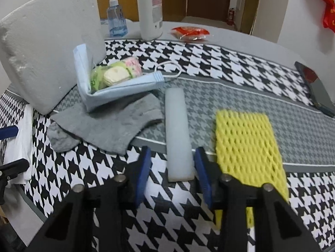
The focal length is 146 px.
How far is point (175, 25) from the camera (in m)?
0.370
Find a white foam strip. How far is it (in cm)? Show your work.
Location: (178, 134)
Opposite edges: (165, 135), (189, 133)
Size in the image = √((189 - 165)² + (135 - 133)²) = 24 px
Physical size ≈ 2.3 cm
Distance from the camera = focal length × physical size / size in the image = 146 × 2.3 / 24 = 14.0 cm
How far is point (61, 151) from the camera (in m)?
0.124
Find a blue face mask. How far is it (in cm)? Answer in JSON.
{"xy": [115, 91], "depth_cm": 13.2}
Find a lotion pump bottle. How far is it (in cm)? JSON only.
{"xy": [150, 13], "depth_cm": 24.3}
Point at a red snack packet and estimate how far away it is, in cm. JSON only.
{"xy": [190, 33], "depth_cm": 27.0}
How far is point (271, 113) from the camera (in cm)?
16.3
